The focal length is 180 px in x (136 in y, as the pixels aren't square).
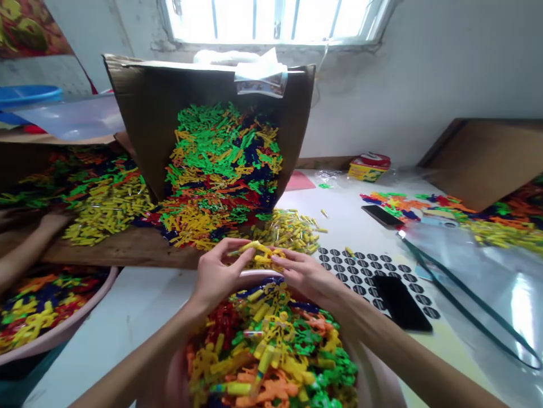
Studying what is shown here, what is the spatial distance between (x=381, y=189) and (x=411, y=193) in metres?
0.145

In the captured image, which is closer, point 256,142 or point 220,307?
point 220,307

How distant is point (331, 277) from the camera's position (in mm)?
287

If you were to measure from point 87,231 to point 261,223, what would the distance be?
0.604 m

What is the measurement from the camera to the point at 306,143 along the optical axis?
42.04 inches

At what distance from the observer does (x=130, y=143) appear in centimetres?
46.9

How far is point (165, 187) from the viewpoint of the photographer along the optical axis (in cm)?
70.3

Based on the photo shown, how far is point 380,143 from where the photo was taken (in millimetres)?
1083

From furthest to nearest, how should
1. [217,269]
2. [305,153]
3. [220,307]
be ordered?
[305,153] → [220,307] → [217,269]

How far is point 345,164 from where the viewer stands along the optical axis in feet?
3.783

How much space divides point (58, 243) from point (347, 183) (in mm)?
1280

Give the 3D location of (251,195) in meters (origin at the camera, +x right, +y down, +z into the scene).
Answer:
(-0.086, -0.048, 0.728)

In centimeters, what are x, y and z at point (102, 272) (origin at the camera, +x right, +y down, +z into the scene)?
(-53.4, 28.6, 50.2)

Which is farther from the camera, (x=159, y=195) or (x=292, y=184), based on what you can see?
(x=292, y=184)

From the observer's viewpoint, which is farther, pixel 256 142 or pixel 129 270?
pixel 256 142

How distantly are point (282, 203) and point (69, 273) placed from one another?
2.682 ft

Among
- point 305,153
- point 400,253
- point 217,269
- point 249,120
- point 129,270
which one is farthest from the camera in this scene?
point 305,153

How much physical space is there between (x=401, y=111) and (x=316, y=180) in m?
0.638

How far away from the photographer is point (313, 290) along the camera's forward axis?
293 mm

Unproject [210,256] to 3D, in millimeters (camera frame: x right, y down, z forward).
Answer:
(-95, 108, 270)

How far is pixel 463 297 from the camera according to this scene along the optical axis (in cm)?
53.4

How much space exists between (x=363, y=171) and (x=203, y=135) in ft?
2.909

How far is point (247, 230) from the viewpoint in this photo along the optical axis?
2.129 ft
